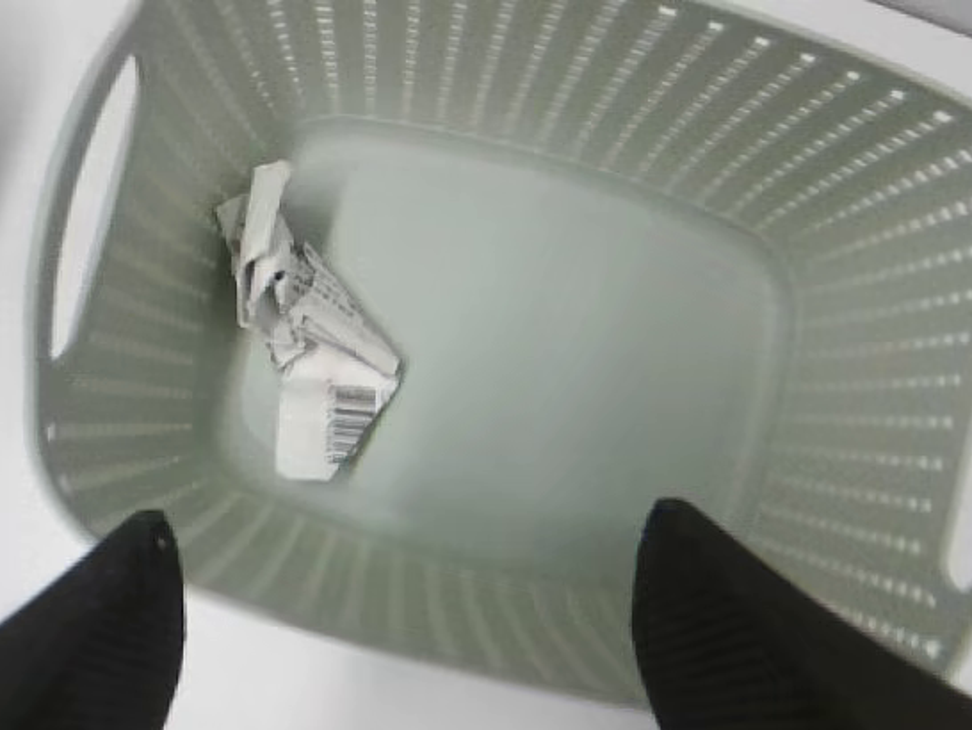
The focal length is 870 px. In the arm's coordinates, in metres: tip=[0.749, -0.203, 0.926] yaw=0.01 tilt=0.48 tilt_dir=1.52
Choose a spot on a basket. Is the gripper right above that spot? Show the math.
Basket: at (663, 244)
Where the gripper would land: (390, 503)
Error right in the image ≈ 0.084 m
Error up in the image ≈ 0.079 m
Image right, in the arm's axes = (cos(yaw), sin(yaw)) = (cos(0.01), sin(0.01)) = (1.000, 0.010)
Image up, in the arm's axes = (-sin(yaw), cos(yaw)) = (-0.010, 1.000)
Move = error right × image right + error up × image up = 0.084 × (1.000, 0.010) + 0.079 × (-0.010, 1.000) = (0.083, 0.080) m
Goal = tip + move = (0.749, -0.203) + (0.083, 0.080) = (0.832, -0.123) m
Length of the move = √(0.083² + 0.080²) = 0.115 m
Lined up (within 0.02 m)? 0.115 ≥ 0.02, so no
